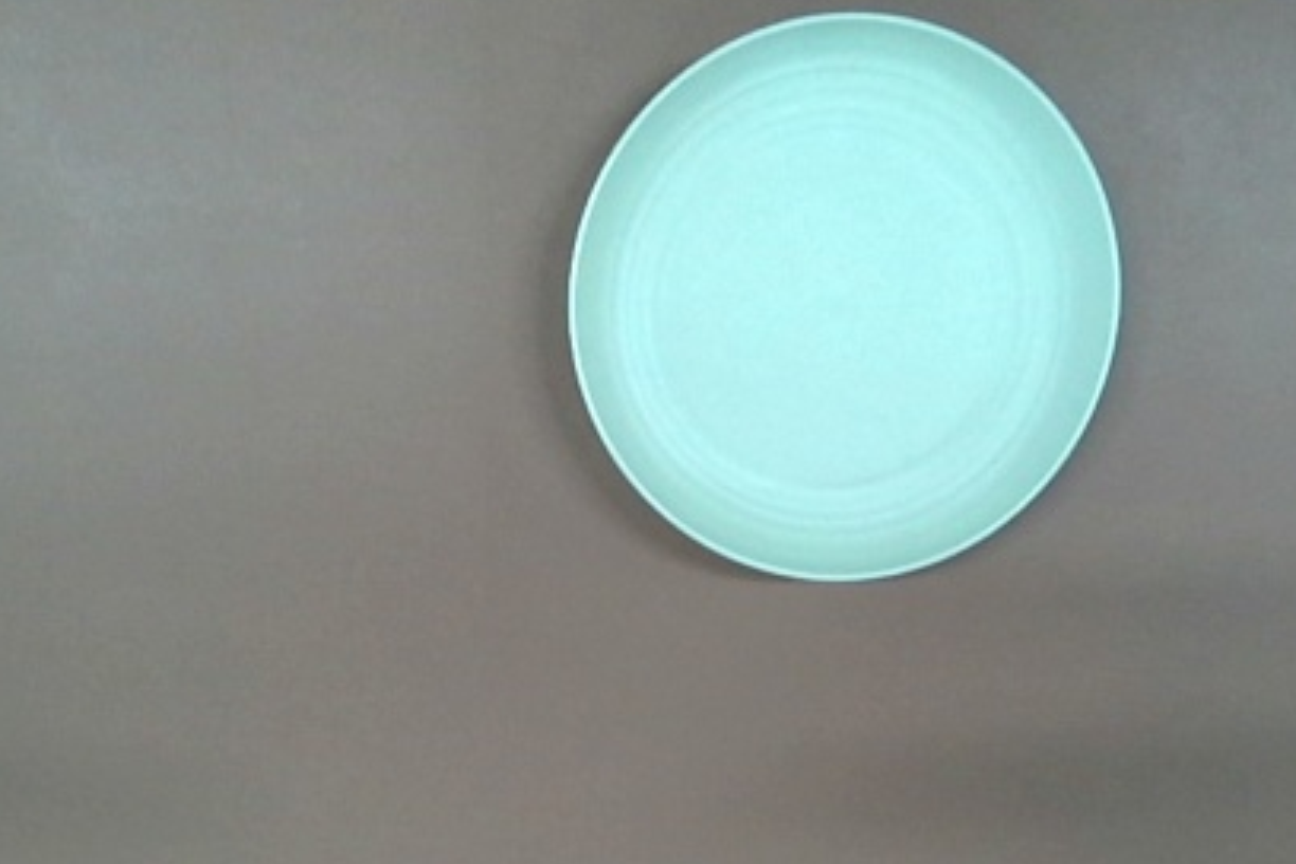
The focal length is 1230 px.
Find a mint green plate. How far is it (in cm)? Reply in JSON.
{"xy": [846, 293], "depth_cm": 51.0}
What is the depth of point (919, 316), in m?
0.51
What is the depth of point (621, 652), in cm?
55.0
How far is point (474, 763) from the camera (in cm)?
56.2
